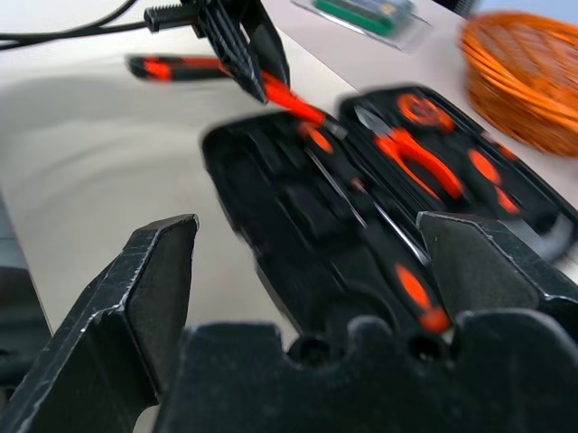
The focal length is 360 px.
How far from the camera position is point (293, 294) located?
0.238m

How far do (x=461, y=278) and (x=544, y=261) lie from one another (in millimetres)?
20

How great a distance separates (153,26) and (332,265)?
22.7 cm

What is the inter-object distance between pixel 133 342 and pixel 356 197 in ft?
0.836

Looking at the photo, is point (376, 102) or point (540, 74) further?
point (540, 74)

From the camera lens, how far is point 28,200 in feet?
0.901

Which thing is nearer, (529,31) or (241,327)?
(241,327)

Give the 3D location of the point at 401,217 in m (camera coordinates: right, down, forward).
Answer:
(0.093, 0.003, 0.286)

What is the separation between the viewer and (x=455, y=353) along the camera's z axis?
48 millimetres

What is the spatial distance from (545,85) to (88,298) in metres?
0.585

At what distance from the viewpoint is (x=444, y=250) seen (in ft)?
0.288

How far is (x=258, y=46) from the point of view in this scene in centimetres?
27.9

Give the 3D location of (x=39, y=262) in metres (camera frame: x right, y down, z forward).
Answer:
(-0.171, 0.034, 0.245)

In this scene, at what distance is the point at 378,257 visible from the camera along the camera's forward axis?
0.263 metres

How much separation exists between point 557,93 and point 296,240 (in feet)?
1.414

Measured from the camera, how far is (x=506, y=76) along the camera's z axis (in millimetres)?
347

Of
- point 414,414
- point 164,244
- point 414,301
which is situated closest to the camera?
point 414,414

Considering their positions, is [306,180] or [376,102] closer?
[306,180]

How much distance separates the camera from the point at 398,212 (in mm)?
289

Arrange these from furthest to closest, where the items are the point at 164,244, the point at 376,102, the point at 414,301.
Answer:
1. the point at 376,102
2. the point at 414,301
3. the point at 164,244

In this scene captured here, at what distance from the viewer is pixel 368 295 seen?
245 millimetres

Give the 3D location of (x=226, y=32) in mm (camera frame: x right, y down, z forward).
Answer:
(-42, -130, 253)

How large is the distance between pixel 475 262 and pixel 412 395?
4.2 centimetres
